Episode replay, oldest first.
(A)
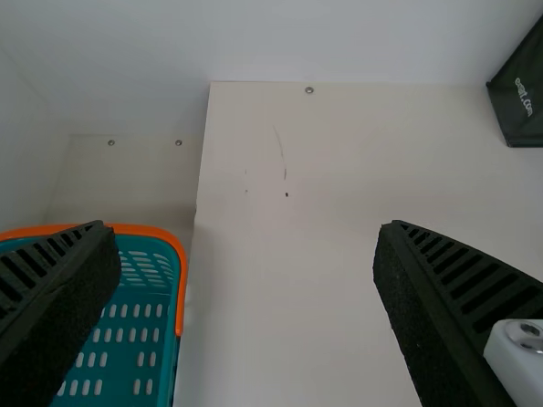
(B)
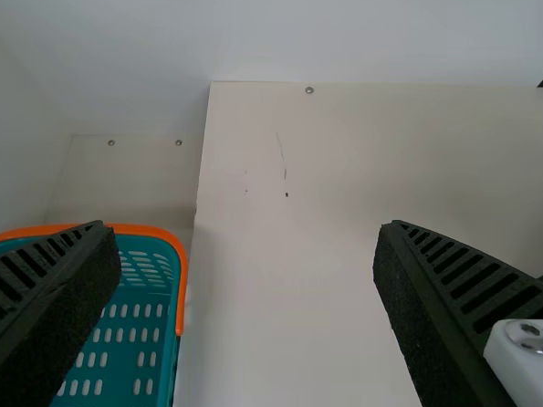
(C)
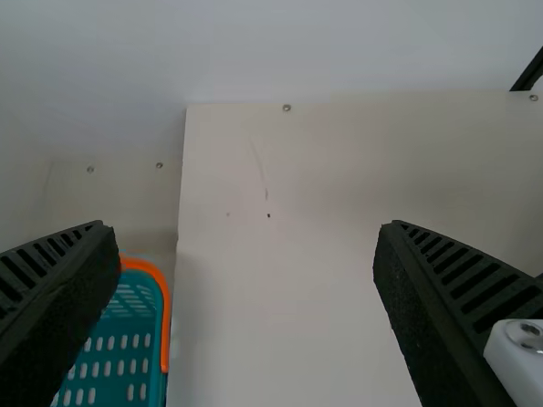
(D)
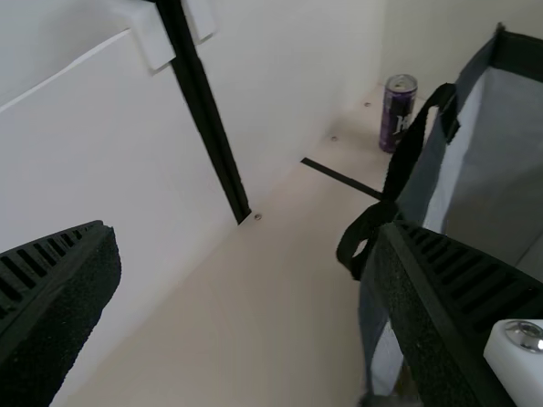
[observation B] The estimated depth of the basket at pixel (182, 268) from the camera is thirty-nine centimetres.
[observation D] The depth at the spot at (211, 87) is forty-eight centimetres.
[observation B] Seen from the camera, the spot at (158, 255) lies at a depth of forty-five centimetres.
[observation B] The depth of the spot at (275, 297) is forty-four centimetres.
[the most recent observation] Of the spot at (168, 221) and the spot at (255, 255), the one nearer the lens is the spot at (168, 221).
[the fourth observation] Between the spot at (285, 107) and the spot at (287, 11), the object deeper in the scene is the spot at (285, 107).
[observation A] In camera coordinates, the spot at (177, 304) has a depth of thirty-seven centimetres.
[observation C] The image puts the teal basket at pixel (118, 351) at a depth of fifty-three centimetres.
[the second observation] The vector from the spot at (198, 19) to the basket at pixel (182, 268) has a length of thirty-six centimetres.
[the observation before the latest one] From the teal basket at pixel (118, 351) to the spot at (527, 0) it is seventy-seven centimetres.
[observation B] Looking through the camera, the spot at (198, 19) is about fifty-one centimetres away.
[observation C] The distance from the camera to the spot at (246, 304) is forty-four centimetres.
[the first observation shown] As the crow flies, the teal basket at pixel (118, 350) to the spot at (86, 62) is forty-six centimetres.
